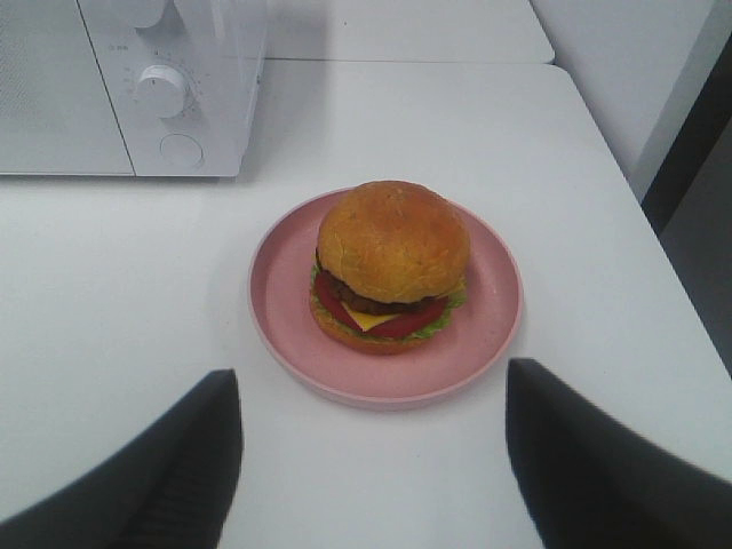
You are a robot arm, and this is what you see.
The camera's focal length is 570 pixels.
* **the spot at pixel (x=638, y=86) or the spot at pixel (x=310, y=281) farther away:** spot at pixel (x=638, y=86)
* **the spot at pixel (x=621, y=291) or the spot at pixel (x=277, y=403) farther away:** spot at pixel (x=621, y=291)
* **the spot at pixel (x=445, y=176) or the spot at pixel (x=412, y=268) farther away:** spot at pixel (x=445, y=176)
